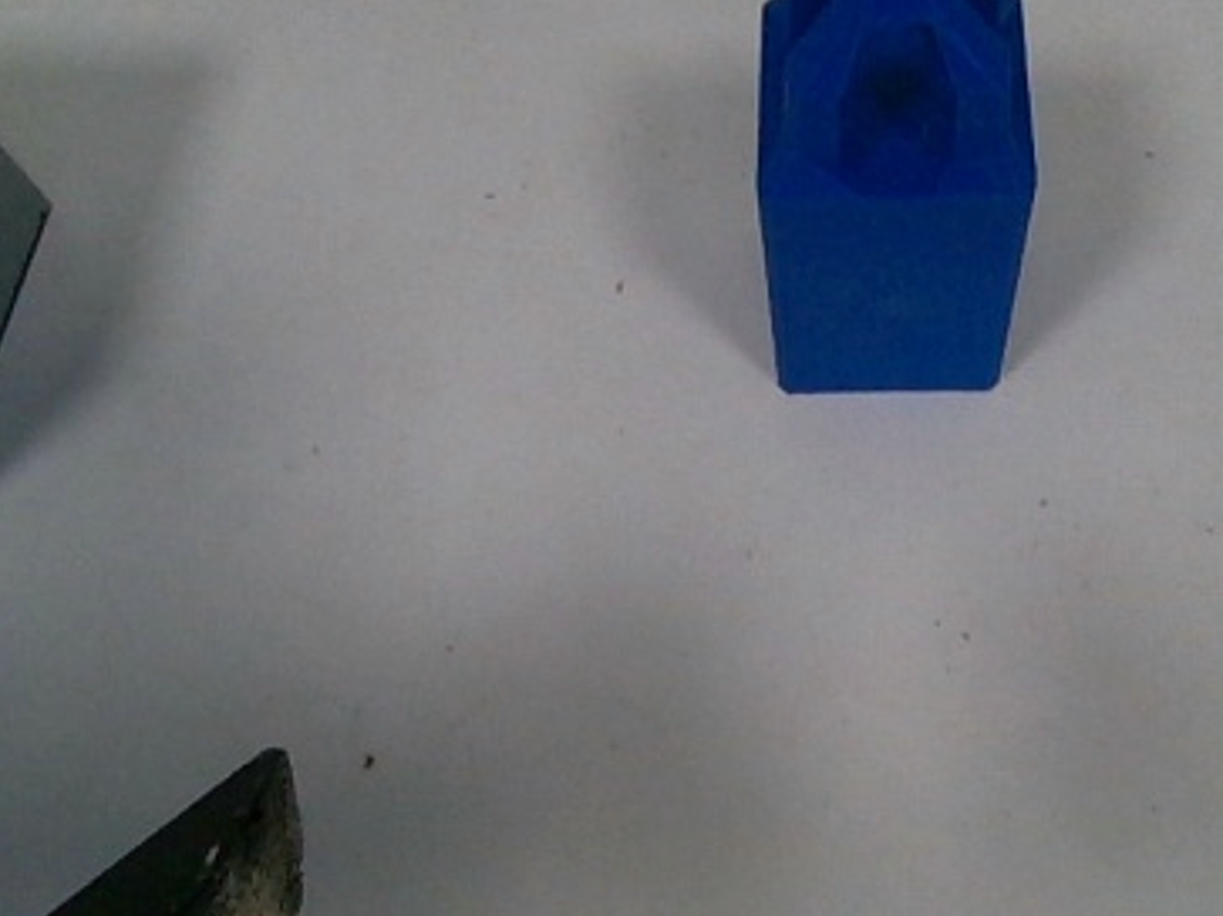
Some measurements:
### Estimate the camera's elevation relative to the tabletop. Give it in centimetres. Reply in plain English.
The camera is 24.2 cm above the tabletop.

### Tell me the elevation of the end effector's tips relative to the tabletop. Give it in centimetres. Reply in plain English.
The tool tip's height over the tabletop is 14.1 cm.

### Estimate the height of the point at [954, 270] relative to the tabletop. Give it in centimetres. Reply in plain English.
Relative to the tabletop, the height of the point at [954, 270] is 4.6 cm.

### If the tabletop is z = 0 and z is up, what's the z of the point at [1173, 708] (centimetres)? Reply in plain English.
The point at [1173, 708] is 0.0 cm above the tabletop.

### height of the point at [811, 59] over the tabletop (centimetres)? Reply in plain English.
Measured up from the tabletop, the point at [811, 59] is at 8.4 cm.

